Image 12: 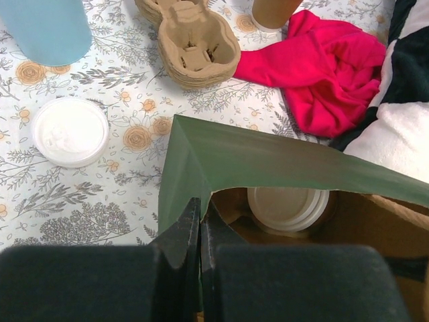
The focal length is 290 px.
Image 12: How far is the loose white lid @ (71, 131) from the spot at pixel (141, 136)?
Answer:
9.4 cm
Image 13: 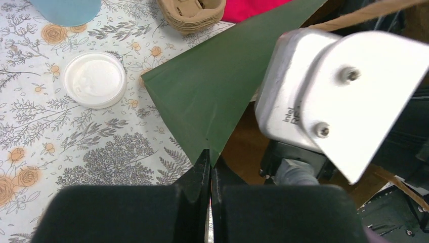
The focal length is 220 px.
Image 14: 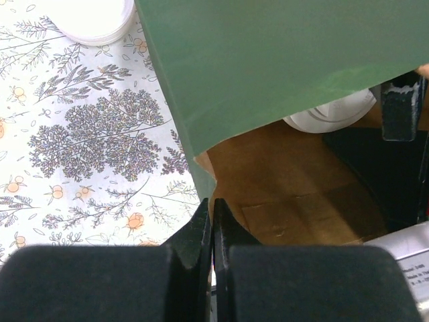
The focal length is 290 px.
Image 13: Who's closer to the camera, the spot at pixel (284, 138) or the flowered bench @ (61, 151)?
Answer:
the spot at pixel (284, 138)
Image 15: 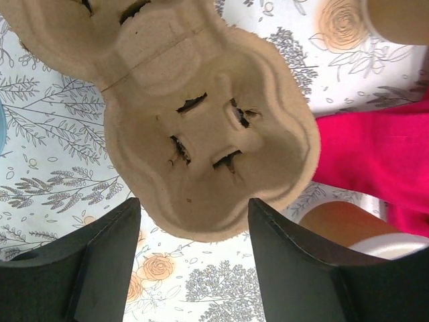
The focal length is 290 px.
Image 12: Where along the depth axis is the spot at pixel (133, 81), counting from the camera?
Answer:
43.7 cm
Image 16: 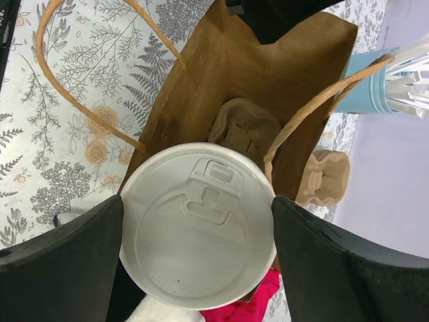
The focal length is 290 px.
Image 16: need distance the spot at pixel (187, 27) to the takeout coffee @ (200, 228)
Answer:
36.1 cm
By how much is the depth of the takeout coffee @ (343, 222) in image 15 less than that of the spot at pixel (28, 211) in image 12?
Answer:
15.0 cm
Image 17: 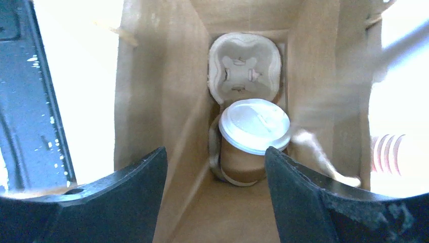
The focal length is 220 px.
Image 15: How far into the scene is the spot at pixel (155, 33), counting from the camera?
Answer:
13.8 cm
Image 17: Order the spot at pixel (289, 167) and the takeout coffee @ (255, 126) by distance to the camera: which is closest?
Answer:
the spot at pixel (289, 167)
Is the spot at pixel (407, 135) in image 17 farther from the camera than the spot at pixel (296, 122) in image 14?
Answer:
yep
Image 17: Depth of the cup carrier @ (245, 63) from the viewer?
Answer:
30.6 cm
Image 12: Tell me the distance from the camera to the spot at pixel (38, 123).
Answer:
35.8 cm
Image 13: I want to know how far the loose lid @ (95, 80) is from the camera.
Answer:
34.4 cm
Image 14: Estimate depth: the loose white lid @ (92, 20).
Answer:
30.9 cm
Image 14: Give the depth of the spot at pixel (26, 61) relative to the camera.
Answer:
32.2 cm
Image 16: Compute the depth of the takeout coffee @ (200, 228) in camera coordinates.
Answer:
14.4 cm
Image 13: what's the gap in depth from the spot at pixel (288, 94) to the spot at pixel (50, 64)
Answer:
28.8 cm
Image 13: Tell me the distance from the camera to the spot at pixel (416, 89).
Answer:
12.1 cm
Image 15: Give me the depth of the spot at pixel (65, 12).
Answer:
14.2 cm
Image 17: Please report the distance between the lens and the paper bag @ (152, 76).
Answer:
15.6 cm
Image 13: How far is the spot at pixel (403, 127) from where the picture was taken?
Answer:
11.9 cm
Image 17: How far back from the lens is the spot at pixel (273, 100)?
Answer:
31.0 cm
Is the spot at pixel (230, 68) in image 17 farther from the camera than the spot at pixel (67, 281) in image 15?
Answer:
yep
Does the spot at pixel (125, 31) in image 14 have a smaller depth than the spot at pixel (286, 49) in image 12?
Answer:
yep
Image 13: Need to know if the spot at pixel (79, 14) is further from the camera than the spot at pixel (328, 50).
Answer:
yep
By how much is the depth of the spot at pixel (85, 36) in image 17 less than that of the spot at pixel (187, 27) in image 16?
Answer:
12.4 cm
